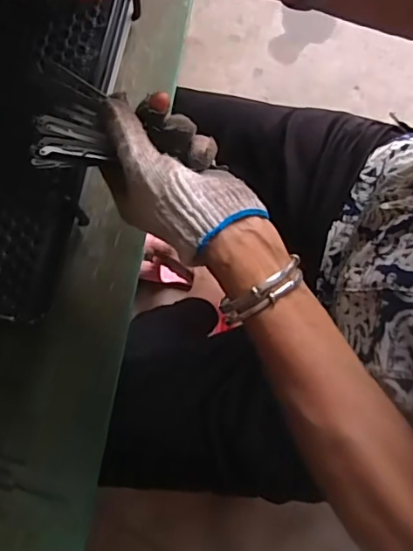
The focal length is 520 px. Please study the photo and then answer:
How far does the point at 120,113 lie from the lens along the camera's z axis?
0.338 metres

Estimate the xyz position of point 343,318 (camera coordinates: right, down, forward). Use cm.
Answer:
(11.4, 2.9, 45.2)

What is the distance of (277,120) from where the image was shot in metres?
0.578

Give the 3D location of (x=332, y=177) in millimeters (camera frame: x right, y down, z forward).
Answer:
(132, -109, 537)

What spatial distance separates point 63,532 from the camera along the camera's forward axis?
1.500 ft

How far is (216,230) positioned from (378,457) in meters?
0.160

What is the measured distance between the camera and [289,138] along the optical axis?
0.557 m

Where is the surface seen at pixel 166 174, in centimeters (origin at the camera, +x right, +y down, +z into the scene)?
(-2.6, -6.7, 32.0)

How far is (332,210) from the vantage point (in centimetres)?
53.2

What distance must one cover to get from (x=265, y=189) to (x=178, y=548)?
72.6 cm

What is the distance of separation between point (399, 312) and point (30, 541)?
341mm

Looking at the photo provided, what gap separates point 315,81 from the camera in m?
1.109

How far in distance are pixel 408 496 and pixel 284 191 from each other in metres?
0.311

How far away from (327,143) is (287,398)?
31.4cm

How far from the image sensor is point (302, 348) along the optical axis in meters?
0.326

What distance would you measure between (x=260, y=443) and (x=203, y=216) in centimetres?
27.3

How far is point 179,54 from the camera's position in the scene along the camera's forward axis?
48.5cm

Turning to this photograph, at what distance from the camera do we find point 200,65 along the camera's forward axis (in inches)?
42.71
